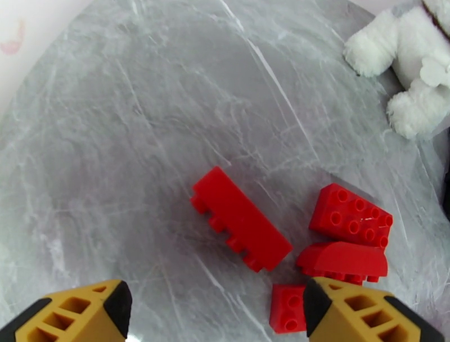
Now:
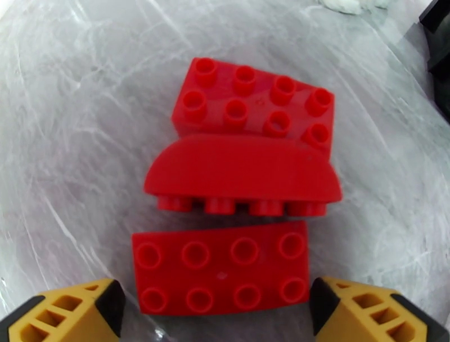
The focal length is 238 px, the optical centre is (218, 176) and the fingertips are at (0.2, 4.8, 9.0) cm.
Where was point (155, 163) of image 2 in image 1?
[320, 255]
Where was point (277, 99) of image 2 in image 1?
[370, 222]
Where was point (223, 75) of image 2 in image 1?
[349, 203]
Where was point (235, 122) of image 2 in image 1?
[353, 235]
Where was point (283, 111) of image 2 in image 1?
[372, 229]
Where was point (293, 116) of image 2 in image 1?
[374, 231]
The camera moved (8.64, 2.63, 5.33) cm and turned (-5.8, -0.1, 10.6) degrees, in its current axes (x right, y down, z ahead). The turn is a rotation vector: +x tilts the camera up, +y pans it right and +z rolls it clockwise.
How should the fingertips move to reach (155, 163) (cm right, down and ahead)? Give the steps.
In image 1: (320, 255)
Lens distortion: too large to triangulate
Estimated depth ≈ 7.1 cm
Right of the camera = (x - centre x) * depth / focal length = (155 - 218) * 7.1 / 238 = -1.9 cm
Down from the camera = (y - centre y) * depth / focal length = (163 - 176) * 7.1 / 238 = -0.4 cm
From the fingertips = (right, down, depth) - fingertips = (-1.9, -0.4, 7.1) - (0.2, 4.8, 9.0) = (-2.1, -5.2, -1.9) cm
If I closed now, would that point be between the fingertips? no
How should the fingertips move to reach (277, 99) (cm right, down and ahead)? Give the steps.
In image 1: (370, 222)
Lens distortion: too large to triangulate
Estimated depth ≈ 8.4 cm
Right of the camera ≈ 2.2 cm
Down from the camera ≈ -2.9 cm
From the fingertips = (right, down, depth) - fingertips = (2.2, -2.9, 8.4) - (0.2, 4.8, 9.0) = (2.0, -7.7, -0.6) cm
If I closed now, would that point be between the fingertips? no
